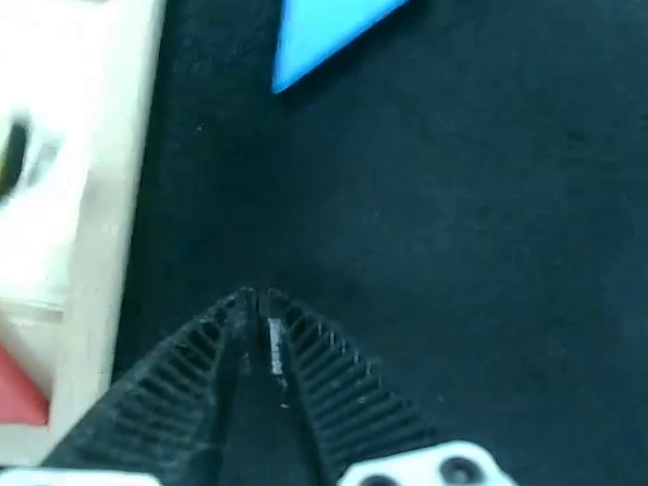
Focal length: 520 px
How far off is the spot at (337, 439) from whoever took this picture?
8.7cm

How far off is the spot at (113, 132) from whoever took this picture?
12.8cm

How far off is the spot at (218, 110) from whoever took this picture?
13.1cm

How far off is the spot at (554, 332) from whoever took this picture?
14.6cm

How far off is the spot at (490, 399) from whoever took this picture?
14.4cm

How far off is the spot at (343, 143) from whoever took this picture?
13.6cm

